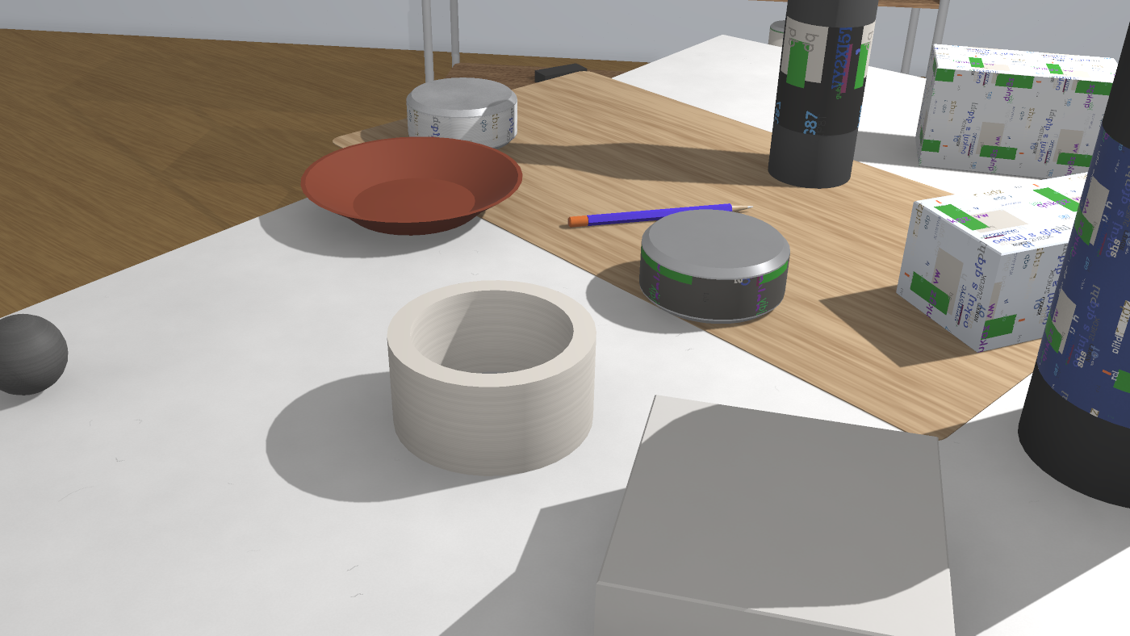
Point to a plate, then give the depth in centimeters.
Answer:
(412, 183), 76.3 centimeters

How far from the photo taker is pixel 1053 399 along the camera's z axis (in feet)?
1.599

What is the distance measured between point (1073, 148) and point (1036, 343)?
25.7cm

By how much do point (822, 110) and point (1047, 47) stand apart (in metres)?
3.637

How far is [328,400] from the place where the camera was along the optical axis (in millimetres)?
540

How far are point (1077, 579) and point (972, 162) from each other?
1.446ft

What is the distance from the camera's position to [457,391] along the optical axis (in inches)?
18.48

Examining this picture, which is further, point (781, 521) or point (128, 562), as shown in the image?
point (128, 562)

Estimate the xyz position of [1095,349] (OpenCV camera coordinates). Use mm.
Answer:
(224, 13, 460)

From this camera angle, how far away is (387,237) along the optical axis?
2.294ft

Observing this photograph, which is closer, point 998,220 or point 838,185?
point 998,220

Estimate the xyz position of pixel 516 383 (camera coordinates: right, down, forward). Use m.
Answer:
(-0.021, 0.028, 0.469)

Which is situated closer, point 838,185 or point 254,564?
point 254,564

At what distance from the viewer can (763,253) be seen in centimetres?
60.9

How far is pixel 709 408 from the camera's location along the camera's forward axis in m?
0.455

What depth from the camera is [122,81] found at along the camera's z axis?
3824 millimetres

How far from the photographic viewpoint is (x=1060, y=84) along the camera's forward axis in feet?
2.519

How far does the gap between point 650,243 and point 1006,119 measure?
1.097 ft
